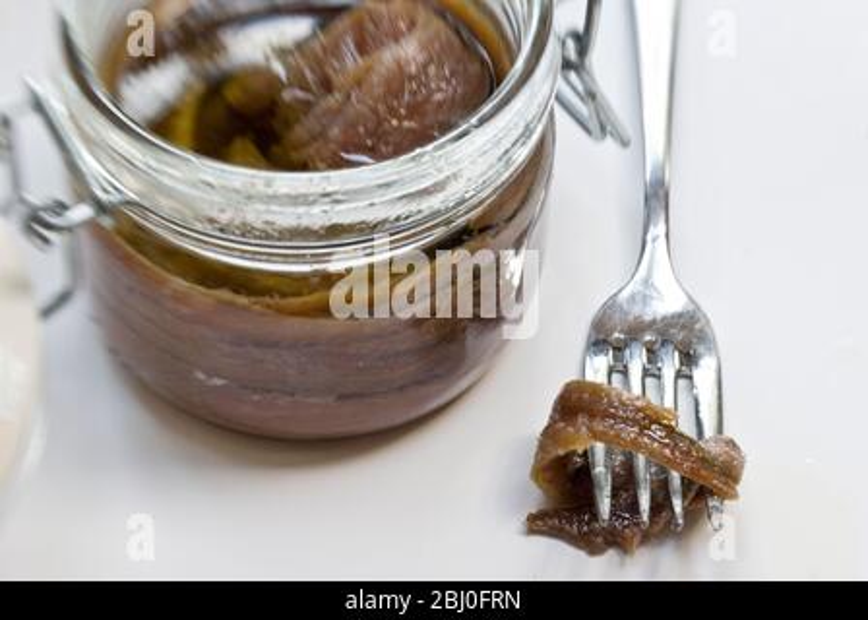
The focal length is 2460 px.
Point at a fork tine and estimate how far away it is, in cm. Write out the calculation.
Location: (673, 405)
Edges: (665, 341), (679, 529)
Size in pixels = √((679 − 665)² + (529 − 341)²) = 189 px
Real size ≈ 3.4 cm
Distance from the camera = focal length × real size ÷ size in pixels = 2460 × 3.4 ÷ 189 = 44.3 cm
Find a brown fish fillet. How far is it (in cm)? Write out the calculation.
Location: (630, 434)
Edges: (533, 471), (743, 460)
Size in pixels = √((743 − 533)² + (471 − 460)²) = 210 px
Real size ≈ 3.7 cm
Distance from the camera = focal length × real size ÷ size in pixels = 2460 × 3.7 ÷ 210 = 43.3 cm
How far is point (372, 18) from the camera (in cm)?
43.6
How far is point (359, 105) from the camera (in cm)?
42.3
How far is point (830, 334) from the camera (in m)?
0.463
